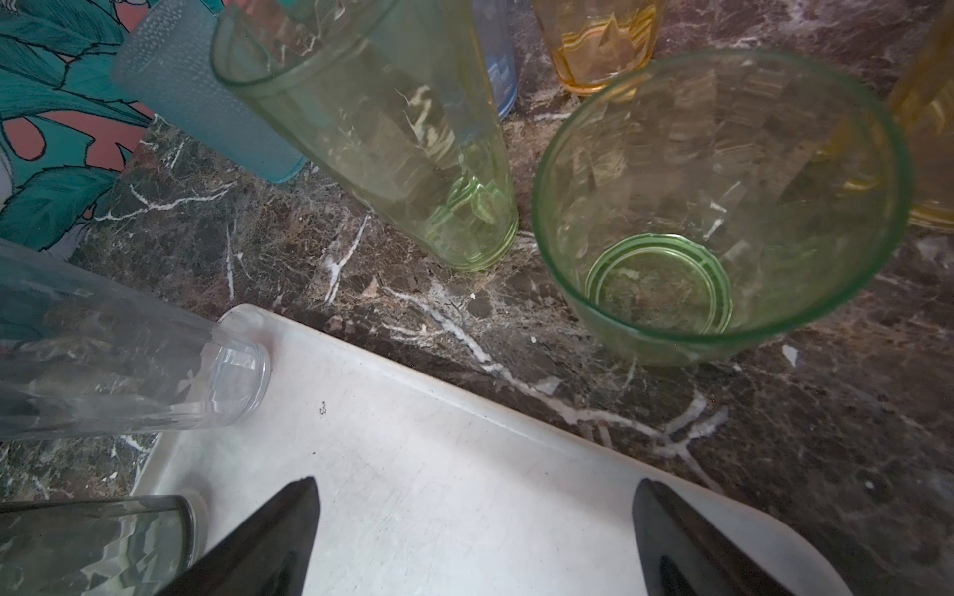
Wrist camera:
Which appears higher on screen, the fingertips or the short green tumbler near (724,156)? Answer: The short green tumbler near (724,156)
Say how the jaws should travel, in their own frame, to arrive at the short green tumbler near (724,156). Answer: 8.8cm right / 8.0cm up / 6.6cm forward
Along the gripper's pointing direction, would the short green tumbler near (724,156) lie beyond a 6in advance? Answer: No
